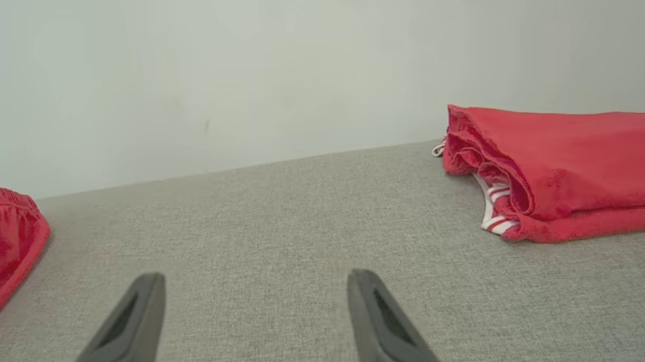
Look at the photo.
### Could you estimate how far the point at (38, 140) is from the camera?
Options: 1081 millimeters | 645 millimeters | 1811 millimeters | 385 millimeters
645 millimeters

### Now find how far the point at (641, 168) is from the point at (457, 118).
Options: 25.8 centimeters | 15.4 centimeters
15.4 centimeters

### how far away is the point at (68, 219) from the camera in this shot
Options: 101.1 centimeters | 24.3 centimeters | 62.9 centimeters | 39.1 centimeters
39.1 centimeters

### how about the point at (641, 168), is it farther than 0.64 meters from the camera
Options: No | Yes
No

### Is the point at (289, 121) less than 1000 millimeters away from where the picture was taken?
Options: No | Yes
Yes

